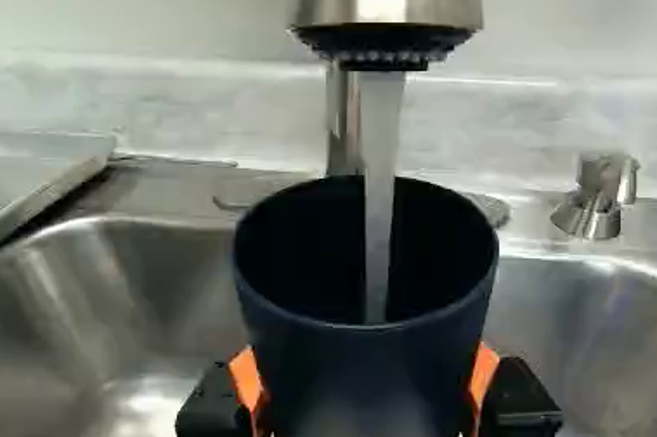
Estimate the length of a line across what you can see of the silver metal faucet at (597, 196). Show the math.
True span ≈ 6.7 cm
Endpoints: (579, 237), (617, 153)
Apparent span = √((617 - 579)² + (237 - 153)²) = 92 px
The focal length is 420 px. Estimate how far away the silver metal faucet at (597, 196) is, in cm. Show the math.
Depth = focal length × true span / apparent span = 420 × 6.7 / 92 = 30.6 cm
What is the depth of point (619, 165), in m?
0.305
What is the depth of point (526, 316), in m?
0.343
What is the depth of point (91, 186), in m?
0.395
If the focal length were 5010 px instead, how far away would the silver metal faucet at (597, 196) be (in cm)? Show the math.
Depth = focal length × true span / apparent span = 5010 × 6.7 / 92 = 364.9 cm
